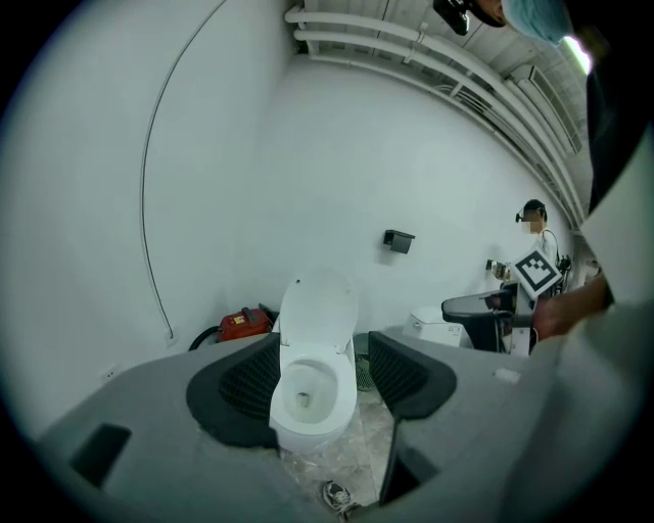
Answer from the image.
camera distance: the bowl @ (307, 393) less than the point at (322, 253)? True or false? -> True.
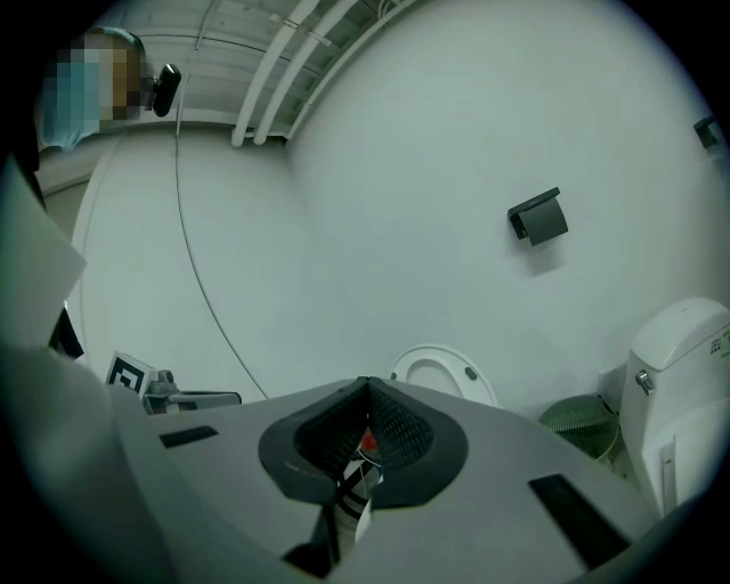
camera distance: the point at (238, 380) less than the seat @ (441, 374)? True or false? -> False.
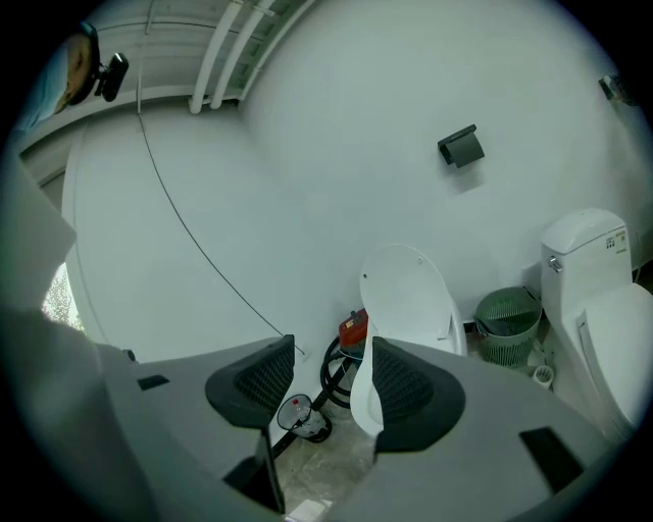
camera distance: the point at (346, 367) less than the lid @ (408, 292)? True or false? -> False.
